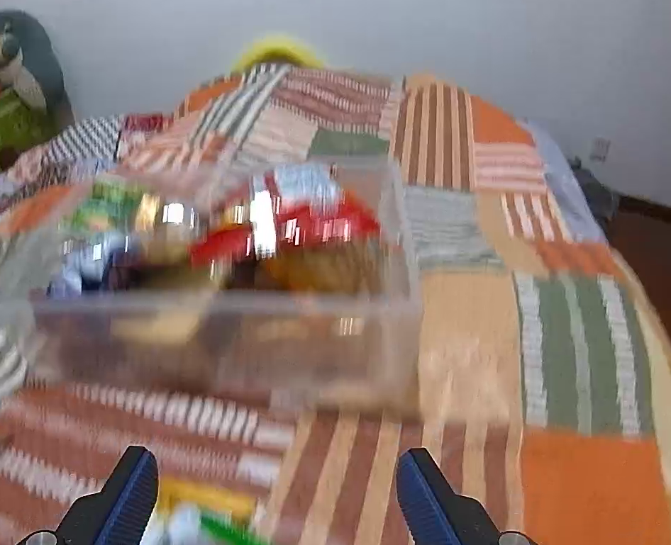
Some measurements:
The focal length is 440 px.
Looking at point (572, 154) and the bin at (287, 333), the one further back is point (572, 154).
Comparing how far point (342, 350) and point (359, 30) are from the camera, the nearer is point (342, 350).
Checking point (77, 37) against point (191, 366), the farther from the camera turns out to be point (77, 37).
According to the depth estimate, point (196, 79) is 1.5 m from the camera.
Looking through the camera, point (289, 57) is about 1.5 m away.
